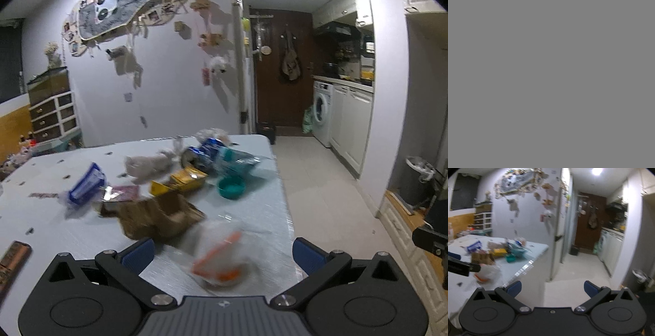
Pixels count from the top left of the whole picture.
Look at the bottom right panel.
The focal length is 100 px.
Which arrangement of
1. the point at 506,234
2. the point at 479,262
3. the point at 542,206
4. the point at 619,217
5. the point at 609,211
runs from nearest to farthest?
the point at 479,262
the point at 542,206
the point at 506,234
the point at 619,217
the point at 609,211

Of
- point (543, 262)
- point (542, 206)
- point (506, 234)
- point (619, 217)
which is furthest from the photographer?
point (619, 217)

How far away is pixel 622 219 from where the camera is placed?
6.525 feet

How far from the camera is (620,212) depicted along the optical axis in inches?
84.86

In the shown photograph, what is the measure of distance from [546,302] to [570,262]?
1.296m

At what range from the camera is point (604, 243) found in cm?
229.1

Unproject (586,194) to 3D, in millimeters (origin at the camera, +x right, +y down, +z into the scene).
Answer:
(1076, -2069, 2558)

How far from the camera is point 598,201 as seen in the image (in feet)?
8.324

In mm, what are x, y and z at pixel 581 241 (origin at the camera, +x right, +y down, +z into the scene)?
(951, -550, 3158)

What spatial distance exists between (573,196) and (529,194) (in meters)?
1.895

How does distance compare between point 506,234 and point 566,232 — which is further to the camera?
point 566,232

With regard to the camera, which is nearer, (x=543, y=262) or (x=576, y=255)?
(x=543, y=262)

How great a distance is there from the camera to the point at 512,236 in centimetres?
136.2

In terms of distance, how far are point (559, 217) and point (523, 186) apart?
723 mm

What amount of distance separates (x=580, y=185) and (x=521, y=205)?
190.9 centimetres

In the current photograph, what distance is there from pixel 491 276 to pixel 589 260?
242.7 cm

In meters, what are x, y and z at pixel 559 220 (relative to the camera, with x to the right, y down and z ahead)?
(0.064, -0.471, 1.157)

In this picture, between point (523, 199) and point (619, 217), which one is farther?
point (619, 217)

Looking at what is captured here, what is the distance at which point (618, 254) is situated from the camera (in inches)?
55.86

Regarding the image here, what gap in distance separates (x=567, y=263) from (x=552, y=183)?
1616 mm

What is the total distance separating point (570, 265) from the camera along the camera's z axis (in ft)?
6.728

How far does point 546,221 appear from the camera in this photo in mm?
1162

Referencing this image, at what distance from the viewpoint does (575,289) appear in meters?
1.369
